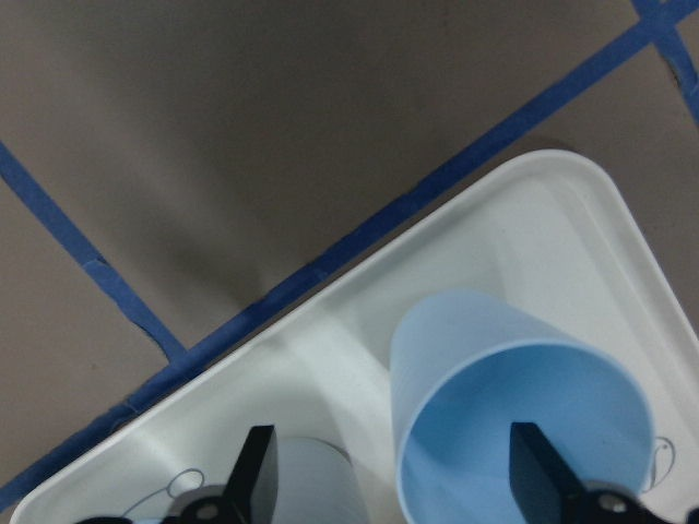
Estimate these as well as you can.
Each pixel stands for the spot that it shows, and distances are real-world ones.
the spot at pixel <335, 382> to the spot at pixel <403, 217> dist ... 8 centimetres
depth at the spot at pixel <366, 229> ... 21 centimetres
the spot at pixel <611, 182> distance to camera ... 20 centimetres
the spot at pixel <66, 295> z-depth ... 21 centimetres
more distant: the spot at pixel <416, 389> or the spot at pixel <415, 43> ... the spot at pixel <415, 43>
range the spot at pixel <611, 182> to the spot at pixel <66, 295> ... 23 centimetres
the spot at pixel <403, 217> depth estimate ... 21 centimetres
